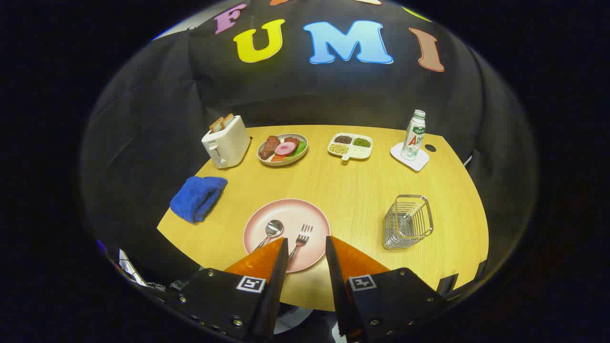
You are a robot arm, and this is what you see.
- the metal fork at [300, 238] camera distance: 0.32 m
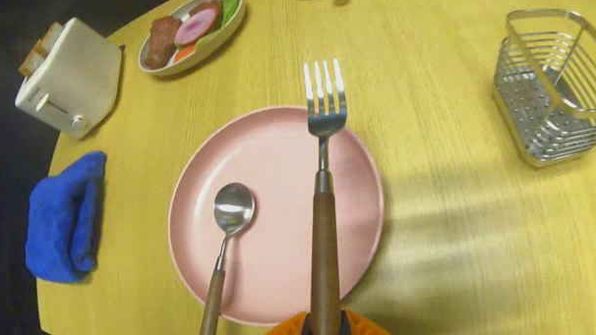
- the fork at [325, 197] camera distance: 0.17 m
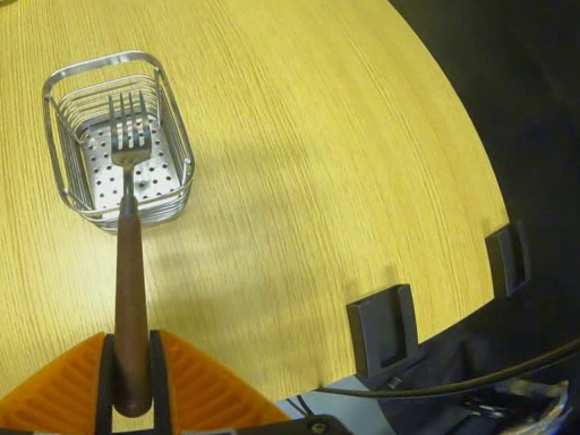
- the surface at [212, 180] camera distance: 0.29 m
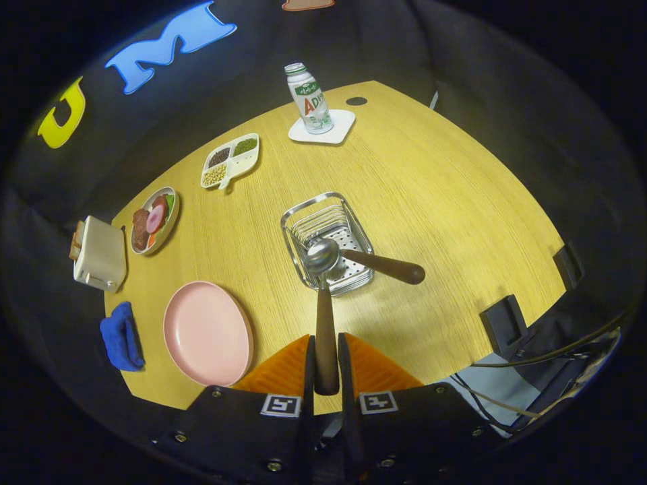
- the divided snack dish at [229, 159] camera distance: 0.47 m
